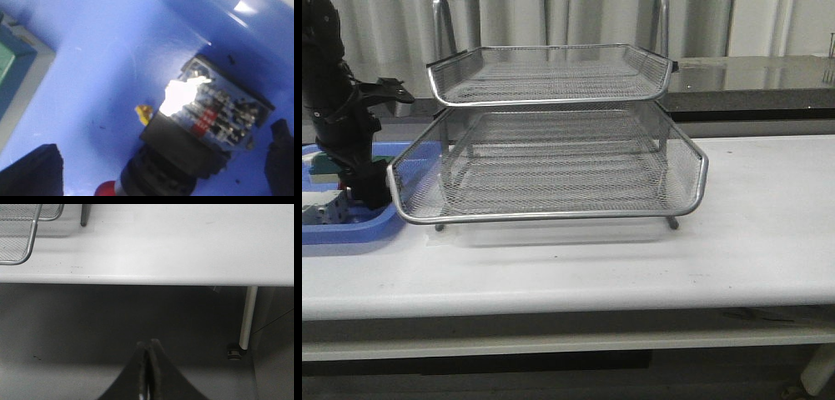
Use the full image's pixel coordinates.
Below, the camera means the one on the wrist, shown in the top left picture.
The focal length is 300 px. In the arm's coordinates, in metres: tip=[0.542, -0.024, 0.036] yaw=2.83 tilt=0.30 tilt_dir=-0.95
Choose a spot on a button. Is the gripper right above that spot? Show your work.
Button: at (182, 155)
Where the gripper would land: (163, 179)
Gap right in the picture: about 0.008 m
Gap up in the picture: about 0.014 m
Picture right, in the arm's axes = (cos(yaw), sin(yaw)) = (cos(2.83), sin(2.83)) = (-0.952, 0.307)
Picture up, in the arm's axes = (-sin(yaw), cos(yaw)) = (-0.307, -0.952)
Move = gap right * picture right + gap up * picture up = 0.008 * (-0.952, 0.307) + 0.014 * (-0.307, -0.952) = (-0.012, -0.011) m
Goal = tip + move = (0.542, -0.024) + (-0.012, -0.011) = (0.530, -0.035) m
Length of the move = sqrt((-0.012)^2 + (-0.011)^2) = 0.016 m
Lined up (within 0.02 m)? 0.016 < 0.02, so yes
